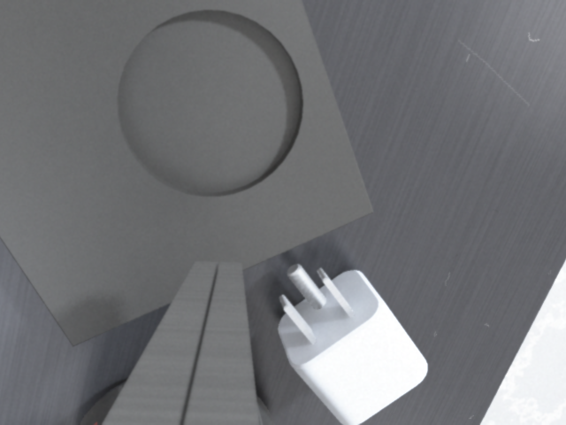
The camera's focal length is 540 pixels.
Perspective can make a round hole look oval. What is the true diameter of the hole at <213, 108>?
4.6 centimetres
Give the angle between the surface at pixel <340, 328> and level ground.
90°
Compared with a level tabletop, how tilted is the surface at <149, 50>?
0°
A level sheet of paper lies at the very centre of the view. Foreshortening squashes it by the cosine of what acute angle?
24°
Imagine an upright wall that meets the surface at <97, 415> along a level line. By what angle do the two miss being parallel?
0°
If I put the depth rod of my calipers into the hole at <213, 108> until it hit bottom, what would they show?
0.4 centimetres
